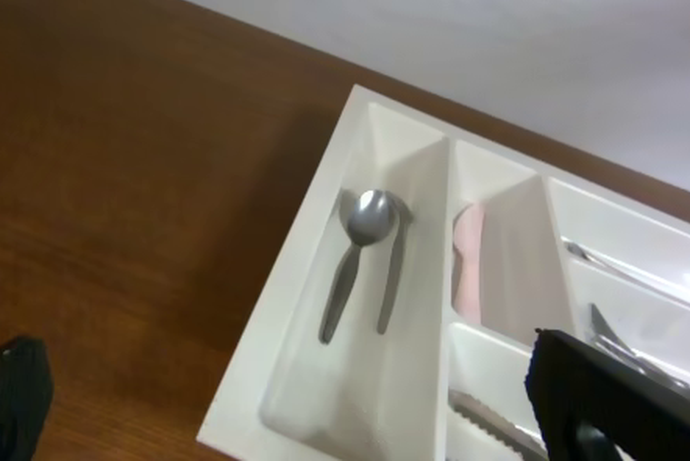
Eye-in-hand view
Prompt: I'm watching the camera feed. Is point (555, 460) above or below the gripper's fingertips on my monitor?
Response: below

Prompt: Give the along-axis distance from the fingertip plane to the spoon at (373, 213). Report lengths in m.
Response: roughly 0.242m

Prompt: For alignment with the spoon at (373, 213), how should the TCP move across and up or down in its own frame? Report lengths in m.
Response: 0.057m right and 0.106m down

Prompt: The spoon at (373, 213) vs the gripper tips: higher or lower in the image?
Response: higher

